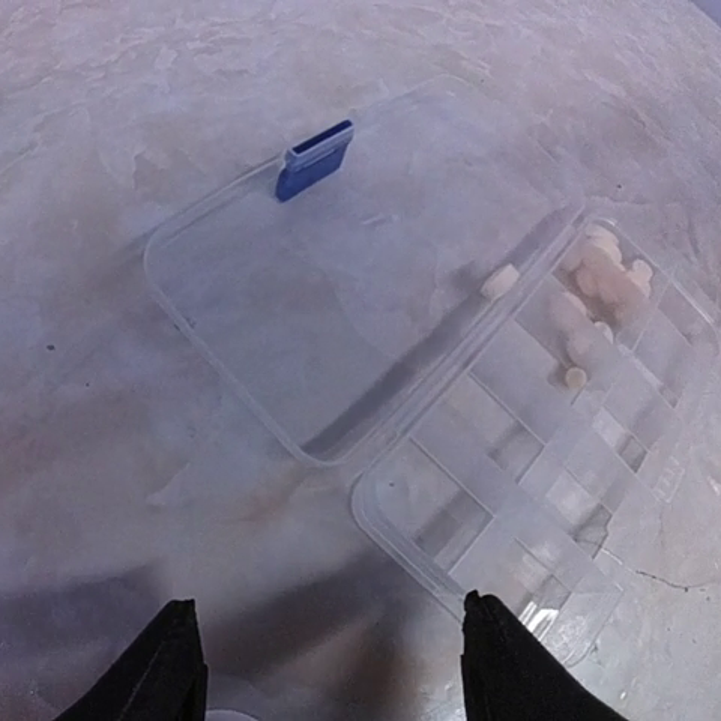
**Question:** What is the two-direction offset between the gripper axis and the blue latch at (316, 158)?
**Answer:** 0.1 inches to the left, 3.0 inches up

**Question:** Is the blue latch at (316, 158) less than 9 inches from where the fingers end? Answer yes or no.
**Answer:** Yes

